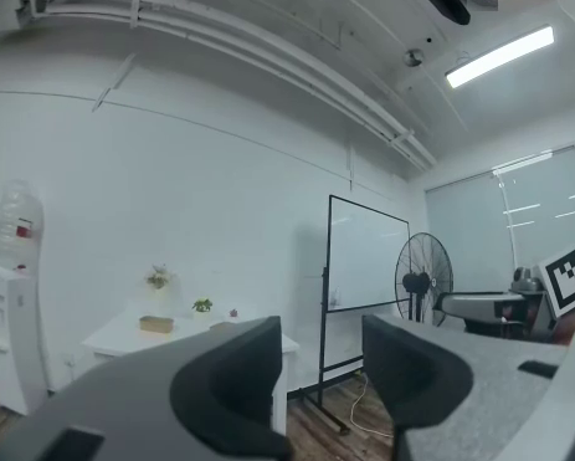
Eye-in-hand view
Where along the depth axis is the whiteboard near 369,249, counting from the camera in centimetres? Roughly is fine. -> 158 centimeters.
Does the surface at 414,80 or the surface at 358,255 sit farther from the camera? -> The surface at 414,80.
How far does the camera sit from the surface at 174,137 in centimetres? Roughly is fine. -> 128 centimeters.
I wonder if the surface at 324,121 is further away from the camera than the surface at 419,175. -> No.
